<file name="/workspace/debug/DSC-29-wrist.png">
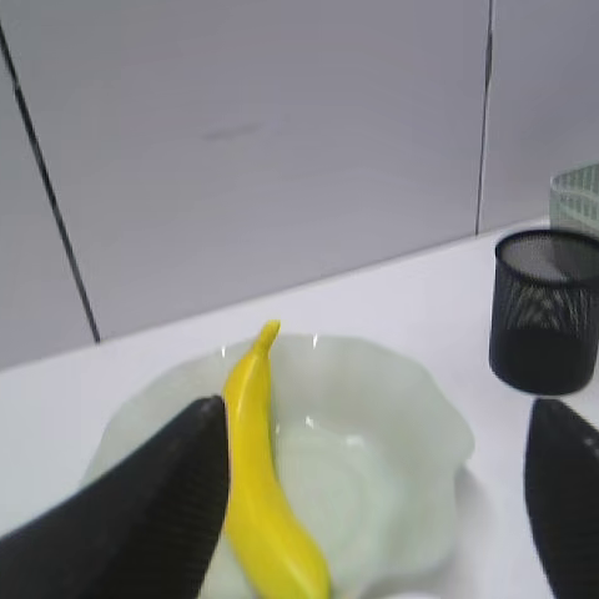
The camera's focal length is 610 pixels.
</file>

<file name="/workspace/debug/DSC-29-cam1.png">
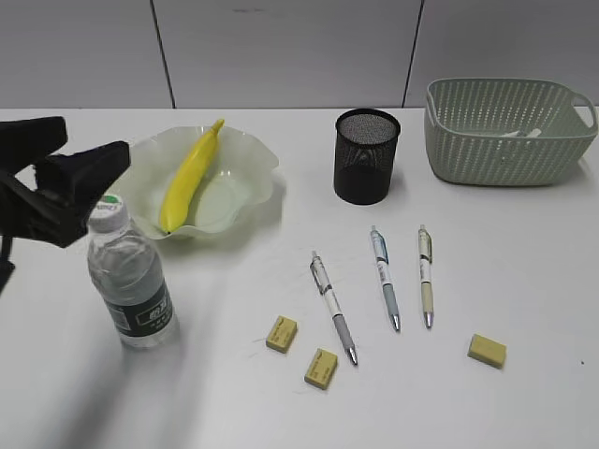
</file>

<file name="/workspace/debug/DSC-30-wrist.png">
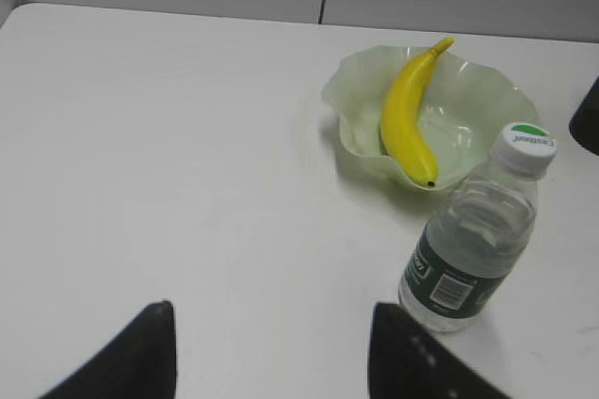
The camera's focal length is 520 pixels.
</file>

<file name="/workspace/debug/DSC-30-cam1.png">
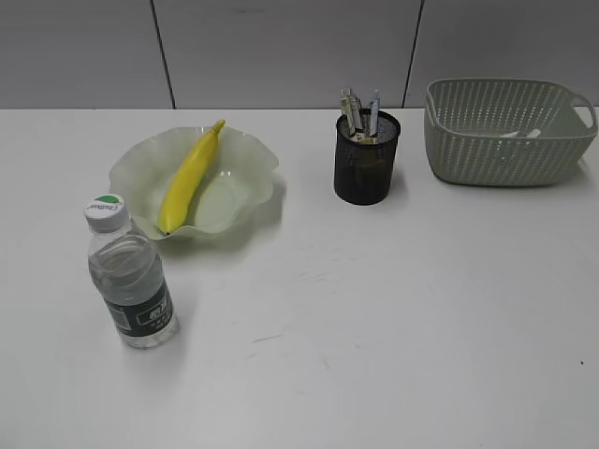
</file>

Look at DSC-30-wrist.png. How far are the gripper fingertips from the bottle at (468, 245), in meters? 0.249 m, roughly.
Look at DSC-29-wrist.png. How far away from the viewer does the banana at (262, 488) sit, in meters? 0.336 m.
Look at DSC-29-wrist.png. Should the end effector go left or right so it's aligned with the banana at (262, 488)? My answer: left.
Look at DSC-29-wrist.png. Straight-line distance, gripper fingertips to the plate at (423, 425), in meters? About 0.260 m.
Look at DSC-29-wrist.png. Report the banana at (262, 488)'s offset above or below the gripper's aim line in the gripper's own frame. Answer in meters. Go 0.153 m down.
